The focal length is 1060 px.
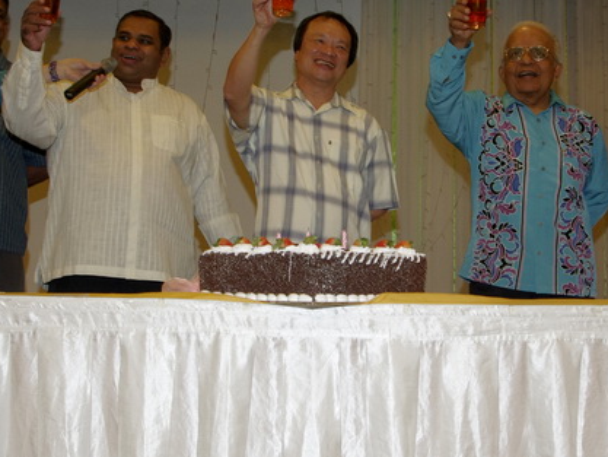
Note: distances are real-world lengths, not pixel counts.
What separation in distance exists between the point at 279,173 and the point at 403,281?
892 mm

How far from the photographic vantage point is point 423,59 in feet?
18.4

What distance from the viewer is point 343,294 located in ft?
6.33

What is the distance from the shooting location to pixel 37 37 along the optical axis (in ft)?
8.17

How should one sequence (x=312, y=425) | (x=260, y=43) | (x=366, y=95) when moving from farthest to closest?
(x=366, y=95) → (x=260, y=43) → (x=312, y=425)

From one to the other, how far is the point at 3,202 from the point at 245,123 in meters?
0.93

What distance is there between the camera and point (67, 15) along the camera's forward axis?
5646 millimetres

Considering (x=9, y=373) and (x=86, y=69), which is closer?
(x=9, y=373)

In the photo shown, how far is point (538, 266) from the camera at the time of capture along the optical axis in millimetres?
2762

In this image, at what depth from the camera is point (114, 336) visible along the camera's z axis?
186 cm

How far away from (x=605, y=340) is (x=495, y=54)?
153 inches

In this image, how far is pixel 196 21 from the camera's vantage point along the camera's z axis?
5.63 metres

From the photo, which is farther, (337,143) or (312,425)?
(337,143)

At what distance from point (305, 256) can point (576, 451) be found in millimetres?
582

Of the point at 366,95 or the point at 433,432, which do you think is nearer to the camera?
the point at 433,432

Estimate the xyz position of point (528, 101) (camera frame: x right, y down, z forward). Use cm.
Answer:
(63, -35, 295)

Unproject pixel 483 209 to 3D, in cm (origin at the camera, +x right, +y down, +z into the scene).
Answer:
(49, -5, 287)

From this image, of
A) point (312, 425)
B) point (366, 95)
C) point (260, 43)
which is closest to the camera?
point (312, 425)

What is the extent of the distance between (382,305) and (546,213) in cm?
113

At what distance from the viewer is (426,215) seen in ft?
18.4

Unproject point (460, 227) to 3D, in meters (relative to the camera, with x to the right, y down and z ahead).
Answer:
(0.83, -0.01, 5.61)

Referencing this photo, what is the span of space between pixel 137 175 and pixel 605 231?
3.34m

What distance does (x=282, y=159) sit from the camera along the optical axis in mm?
2833
